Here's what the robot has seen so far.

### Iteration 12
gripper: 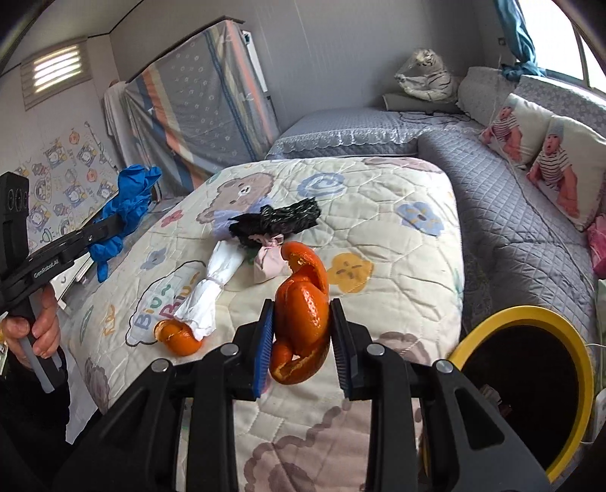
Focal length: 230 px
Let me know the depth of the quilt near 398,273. 10.2 inches
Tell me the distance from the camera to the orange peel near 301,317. 4.0 inches
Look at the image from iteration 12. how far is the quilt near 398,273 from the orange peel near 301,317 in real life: 7.6 inches

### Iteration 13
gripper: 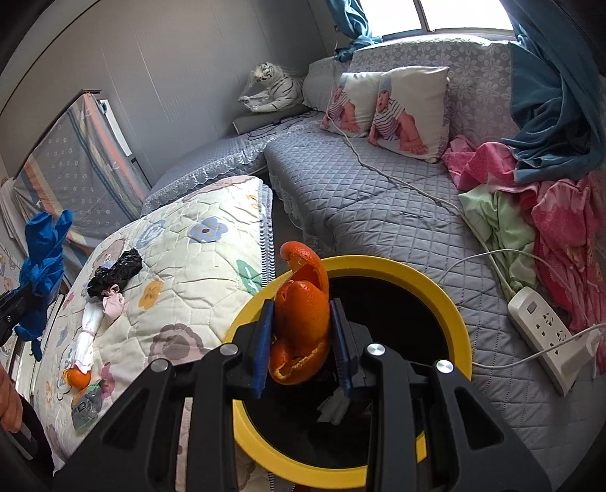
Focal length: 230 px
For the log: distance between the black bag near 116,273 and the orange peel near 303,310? 16.4 inches

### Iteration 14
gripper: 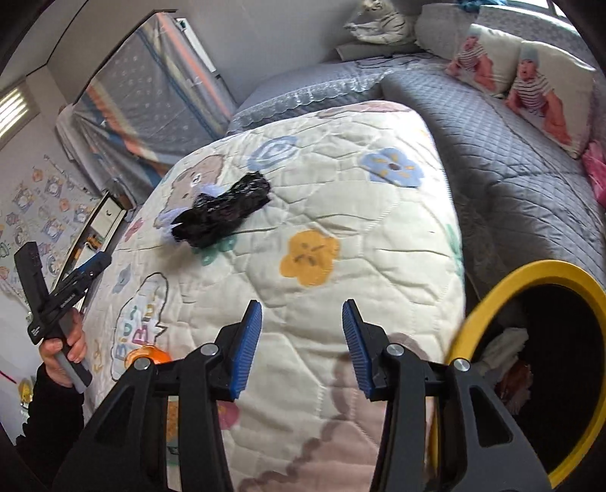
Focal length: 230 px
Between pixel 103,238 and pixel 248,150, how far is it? 110.0 inches
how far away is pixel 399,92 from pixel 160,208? 38.5 inches
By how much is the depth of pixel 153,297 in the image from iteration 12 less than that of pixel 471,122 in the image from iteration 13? 8.6 inches
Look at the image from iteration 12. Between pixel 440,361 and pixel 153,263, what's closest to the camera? pixel 440,361
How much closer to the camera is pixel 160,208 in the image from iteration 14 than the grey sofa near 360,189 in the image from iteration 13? 4.9 inches
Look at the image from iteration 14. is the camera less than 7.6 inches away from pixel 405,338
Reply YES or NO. YES
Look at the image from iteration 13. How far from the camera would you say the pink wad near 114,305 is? 12.1 inches
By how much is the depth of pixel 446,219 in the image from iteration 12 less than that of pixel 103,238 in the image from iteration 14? 67.0 inches
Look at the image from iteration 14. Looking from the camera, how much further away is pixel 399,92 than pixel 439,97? 6.5 inches
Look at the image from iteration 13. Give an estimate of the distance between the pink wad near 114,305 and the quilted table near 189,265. 7.2 inches
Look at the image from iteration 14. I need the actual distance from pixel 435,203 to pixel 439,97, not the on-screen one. 27.2 inches
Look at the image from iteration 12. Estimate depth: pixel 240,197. 21.7 inches
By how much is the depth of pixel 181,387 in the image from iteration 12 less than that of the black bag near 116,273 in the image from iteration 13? 10.6 inches
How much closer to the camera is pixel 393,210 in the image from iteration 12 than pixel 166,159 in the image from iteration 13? 65.5 inches
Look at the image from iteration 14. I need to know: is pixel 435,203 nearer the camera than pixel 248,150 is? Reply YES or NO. YES
